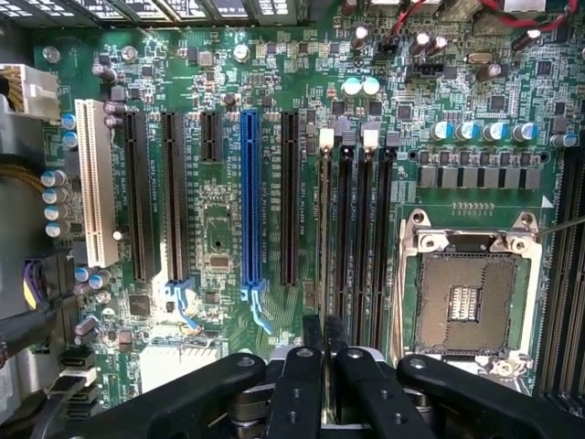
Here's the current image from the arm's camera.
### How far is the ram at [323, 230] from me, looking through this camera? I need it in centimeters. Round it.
19 cm

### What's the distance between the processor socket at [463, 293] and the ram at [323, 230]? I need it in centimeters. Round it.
8 cm

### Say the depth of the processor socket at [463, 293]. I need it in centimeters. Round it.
19 cm

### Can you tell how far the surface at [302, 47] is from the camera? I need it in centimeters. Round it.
18 cm

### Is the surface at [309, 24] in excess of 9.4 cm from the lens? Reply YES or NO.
YES

